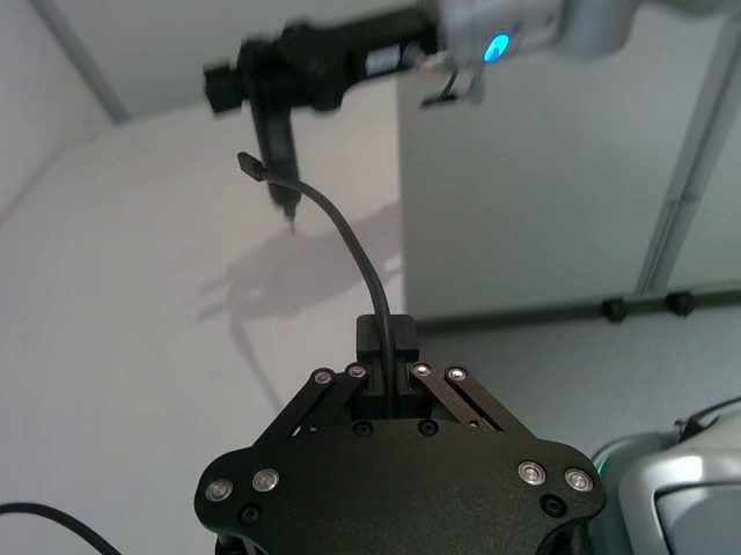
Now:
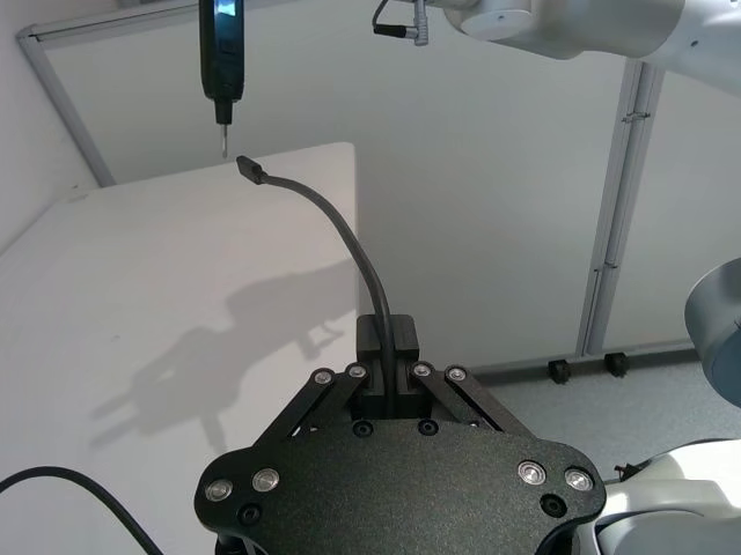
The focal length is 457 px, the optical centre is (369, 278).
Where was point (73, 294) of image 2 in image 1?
[82, 257]
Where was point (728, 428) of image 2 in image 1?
out of view
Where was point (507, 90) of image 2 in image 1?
out of view
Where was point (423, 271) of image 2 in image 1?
[469, 206]
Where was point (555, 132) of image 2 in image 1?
[641, 36]
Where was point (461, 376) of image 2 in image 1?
on the gripper
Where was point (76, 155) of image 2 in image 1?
[83, 86]
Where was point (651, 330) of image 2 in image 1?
[726, 268]
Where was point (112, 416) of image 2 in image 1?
[122, 418]
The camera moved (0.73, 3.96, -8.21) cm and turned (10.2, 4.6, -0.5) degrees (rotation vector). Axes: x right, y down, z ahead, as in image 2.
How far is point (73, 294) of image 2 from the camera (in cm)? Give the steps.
In image 1: (82, 257)
Lens distortion: small
With the camera's turn undone = (82, 257) rotated by (-10.2, -4.6, 0.5) degrees = (25, 337)
Shift in x = 25 - 73 = -48 px
Pixels from centre = 25 - 369 = -344 px
Depth = (focal length · move right - pixels from centre · move ahead) / shift = (457 · 0.73 - (-344) · (-8.21)) / (-48) = (333.61 - 2824.24) / (-48) = -2490.63 / (-48) = 51.9 cm
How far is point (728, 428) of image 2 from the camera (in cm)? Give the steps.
In image 1: out of view, so can't triangulate
Estimated depth ≈ 111.7 cm
